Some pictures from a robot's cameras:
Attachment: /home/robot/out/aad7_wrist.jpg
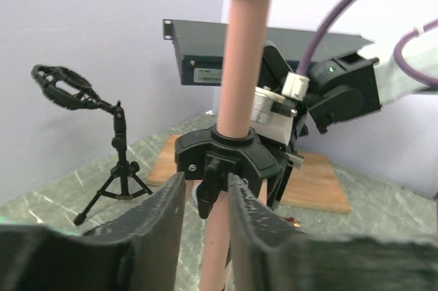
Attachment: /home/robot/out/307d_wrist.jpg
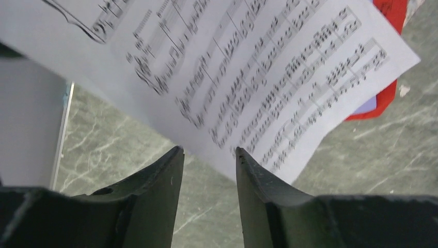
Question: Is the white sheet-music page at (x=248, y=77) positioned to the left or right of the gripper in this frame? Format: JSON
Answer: {"estimate": "right"}

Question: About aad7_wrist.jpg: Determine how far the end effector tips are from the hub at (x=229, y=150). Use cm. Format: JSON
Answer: {"estimate_cm": 2.0}

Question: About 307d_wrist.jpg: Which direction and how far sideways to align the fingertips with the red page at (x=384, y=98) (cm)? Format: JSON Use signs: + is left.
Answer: {"left_cm": -18.1}

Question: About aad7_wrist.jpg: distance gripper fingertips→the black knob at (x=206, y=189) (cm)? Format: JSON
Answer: {"estimate_cm": 0.7}

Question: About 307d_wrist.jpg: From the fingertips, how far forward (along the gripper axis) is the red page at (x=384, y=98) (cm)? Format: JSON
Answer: {"estimate_cm": 9.0}

